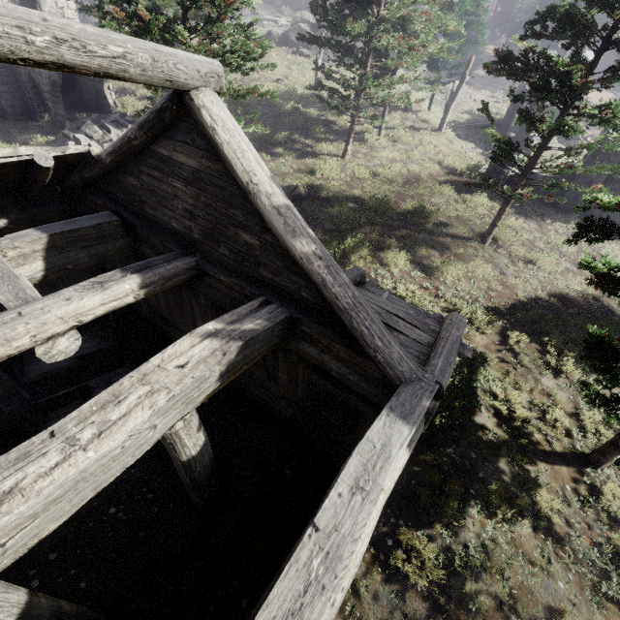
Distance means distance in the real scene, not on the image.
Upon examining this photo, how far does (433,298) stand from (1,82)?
2875 centimetres

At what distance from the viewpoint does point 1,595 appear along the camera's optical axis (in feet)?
9.91

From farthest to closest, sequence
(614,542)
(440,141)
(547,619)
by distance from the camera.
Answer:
(440,141) → (614,542) → (547,619)

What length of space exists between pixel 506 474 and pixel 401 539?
123 inches

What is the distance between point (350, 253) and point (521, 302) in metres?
7.06

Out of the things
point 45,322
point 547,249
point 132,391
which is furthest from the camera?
point 547,249

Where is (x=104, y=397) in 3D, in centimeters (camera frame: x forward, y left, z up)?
(322, 214, -91)

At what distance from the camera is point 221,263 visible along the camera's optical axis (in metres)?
5.41

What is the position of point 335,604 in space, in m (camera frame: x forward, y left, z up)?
(2.60, -0.22, -2.47)

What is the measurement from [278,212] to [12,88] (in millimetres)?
27655

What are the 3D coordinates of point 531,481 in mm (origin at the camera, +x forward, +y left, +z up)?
(7320, -5227, -4060)

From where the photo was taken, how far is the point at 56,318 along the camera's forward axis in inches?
160

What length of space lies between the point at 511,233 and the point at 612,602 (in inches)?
581

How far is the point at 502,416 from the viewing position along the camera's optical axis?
27.9ft

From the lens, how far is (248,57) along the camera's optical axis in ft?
32.5

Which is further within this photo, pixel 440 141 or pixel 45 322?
pixel 440 141

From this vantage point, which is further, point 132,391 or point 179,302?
point 179,302

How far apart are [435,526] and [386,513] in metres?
1.03

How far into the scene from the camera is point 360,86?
57.7 ft

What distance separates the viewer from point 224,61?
456 inches

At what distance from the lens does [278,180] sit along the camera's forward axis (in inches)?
658

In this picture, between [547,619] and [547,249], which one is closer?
[547,619]

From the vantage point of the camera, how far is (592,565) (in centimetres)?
633
